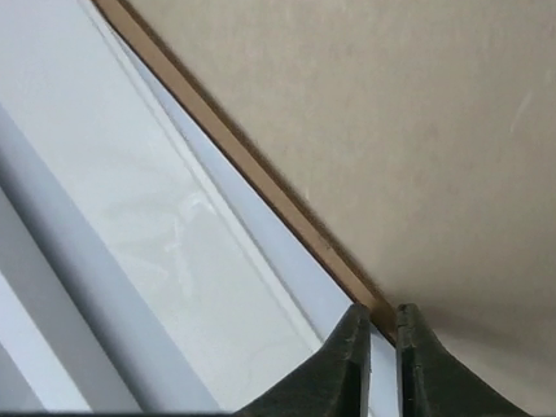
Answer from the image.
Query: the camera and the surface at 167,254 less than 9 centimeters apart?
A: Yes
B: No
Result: B: No
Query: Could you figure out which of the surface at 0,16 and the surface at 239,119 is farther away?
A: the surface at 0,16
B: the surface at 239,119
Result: A: the surface at 0,16
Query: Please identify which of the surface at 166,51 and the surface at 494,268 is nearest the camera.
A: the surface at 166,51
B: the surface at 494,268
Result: B: the surface at 494,268
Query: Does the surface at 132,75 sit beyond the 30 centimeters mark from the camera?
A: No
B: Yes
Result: A: No
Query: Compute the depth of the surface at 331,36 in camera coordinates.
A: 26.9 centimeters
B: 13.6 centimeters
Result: B: 13.6 centimeters
